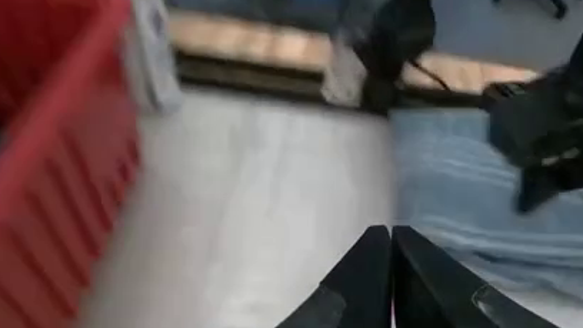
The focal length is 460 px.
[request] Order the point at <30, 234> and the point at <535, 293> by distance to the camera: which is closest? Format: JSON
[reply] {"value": "point at <30, 234>"}
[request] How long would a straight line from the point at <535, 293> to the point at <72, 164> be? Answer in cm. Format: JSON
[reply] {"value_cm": 48.0}
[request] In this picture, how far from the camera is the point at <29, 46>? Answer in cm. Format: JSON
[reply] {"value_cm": 51.4}
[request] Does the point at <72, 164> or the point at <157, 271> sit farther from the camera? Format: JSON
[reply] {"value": "point at <157, 271>"}
